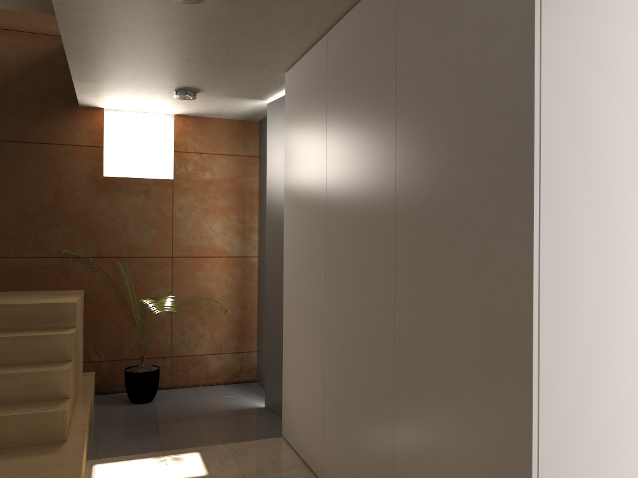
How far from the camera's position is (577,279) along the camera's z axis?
5.18ft

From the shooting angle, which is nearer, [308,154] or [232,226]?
[308,154]

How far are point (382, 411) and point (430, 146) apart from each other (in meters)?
1.14

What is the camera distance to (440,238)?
77.2 inches

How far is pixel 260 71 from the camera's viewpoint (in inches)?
149

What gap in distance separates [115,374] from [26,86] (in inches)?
102

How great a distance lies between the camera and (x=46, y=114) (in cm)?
471

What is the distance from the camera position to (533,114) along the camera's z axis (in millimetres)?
1531

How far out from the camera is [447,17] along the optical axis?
6.33 ft

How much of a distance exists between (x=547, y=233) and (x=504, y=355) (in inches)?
15.1

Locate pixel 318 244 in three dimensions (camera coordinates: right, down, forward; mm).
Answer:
(-2, 30, 3129)

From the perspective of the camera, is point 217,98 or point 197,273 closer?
point 217,98

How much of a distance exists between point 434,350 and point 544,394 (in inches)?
19.7

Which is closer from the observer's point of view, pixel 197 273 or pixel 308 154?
pixel 308 154

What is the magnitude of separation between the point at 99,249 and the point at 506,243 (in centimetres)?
407

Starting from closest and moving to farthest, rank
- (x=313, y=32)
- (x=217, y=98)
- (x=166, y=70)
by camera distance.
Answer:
1. (x=313, y=32)
2. (x=166, y=70)
3. (x=217, y=98)

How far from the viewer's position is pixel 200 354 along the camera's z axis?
5160 mm

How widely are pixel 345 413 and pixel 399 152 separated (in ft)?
4.38

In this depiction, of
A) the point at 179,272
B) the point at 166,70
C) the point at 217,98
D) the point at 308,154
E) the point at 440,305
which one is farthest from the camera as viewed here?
the point at 179,272

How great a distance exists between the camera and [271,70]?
12.3 ft

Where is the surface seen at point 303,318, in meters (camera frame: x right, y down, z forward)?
(-0.09, 0.48, 3.36)

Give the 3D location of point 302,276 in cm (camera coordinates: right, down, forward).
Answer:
(-10, 23, 339)

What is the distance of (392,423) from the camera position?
7.48 ft
